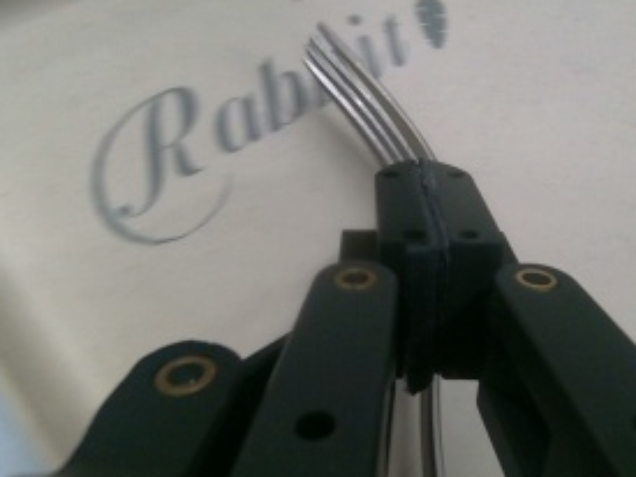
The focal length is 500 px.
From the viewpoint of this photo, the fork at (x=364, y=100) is 12.7 centimetres away.
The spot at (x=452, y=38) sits 13.3 centimetres from the camera.
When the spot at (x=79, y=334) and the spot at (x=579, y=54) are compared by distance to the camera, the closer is the spot at (x=79, y=334).
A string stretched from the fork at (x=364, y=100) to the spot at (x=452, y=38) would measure 3.2 centimetres.
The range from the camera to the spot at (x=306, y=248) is 12.0 centimetres.
